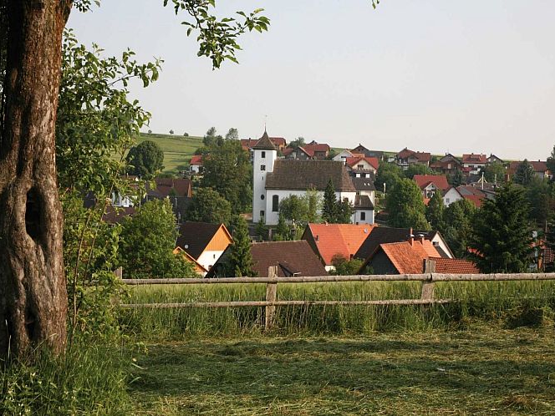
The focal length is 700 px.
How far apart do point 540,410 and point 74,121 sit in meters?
4.43

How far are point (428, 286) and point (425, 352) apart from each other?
7.64 ft

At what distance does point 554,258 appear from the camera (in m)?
46.7

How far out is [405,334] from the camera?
30.7 ft

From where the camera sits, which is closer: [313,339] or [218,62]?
[218,62]

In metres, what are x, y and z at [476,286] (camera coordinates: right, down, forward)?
(3.00, 1.19, 10.62)

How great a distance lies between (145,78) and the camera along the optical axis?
596 centimetres

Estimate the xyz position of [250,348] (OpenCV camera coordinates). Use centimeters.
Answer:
(-32, 166, 826)

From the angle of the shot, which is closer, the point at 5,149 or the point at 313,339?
the point at 5,149

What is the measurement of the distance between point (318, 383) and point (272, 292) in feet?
11.6

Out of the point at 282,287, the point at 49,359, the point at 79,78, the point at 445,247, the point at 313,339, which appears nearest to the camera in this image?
the point at 49,359

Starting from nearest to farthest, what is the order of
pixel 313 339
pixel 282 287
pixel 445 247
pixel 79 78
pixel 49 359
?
pixel 49 359, pixel 79 78, pixel 313 339, pixel 282 287, pixel 445 247

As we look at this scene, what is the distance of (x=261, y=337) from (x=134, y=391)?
10.9 ft

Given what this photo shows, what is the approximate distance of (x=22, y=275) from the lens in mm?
4997

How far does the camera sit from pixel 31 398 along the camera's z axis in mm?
4732

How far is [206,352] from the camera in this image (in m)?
8.16

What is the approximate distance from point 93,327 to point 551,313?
6895mm

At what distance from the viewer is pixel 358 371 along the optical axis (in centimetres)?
693

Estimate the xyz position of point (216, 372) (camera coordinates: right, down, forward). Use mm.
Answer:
(-609, 1629, 6953)

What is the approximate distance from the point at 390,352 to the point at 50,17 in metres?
5.11

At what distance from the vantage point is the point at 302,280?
10151mm

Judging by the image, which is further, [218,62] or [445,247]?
[445,247]

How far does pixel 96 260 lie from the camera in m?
6.03
